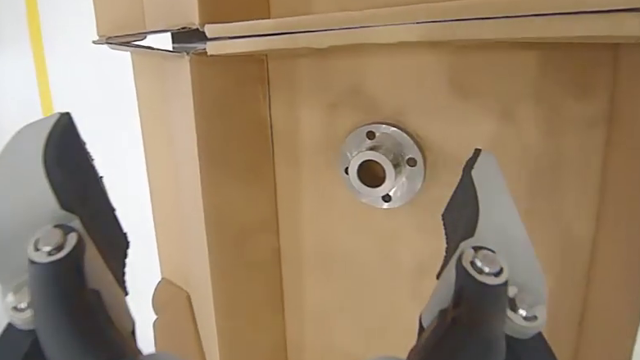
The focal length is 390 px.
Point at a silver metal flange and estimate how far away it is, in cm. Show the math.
Position in the image: (381, 161)
Endpoints: (363, 125), (402, 204)
Apparent size = sqrt((402 - 363)^2 + (204 - 125)^2) = 88 px
Actual size: about 5.5 cm
Depth = focal length * actual size / apparent size = 390 * 5.5 / 88 = 24.4 cm
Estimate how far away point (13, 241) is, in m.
0.08
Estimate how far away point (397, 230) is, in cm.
26.0
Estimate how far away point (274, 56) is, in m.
0.28
